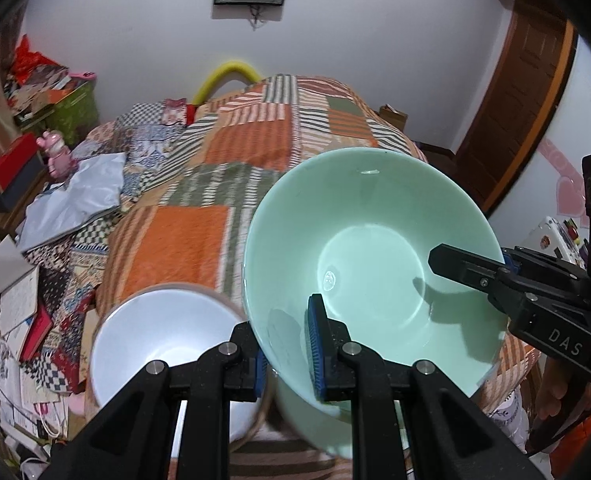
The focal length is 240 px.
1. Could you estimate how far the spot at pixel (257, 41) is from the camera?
109.3 cm
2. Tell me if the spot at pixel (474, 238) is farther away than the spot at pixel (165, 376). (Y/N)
Y
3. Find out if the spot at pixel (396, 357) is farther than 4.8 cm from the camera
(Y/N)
Y
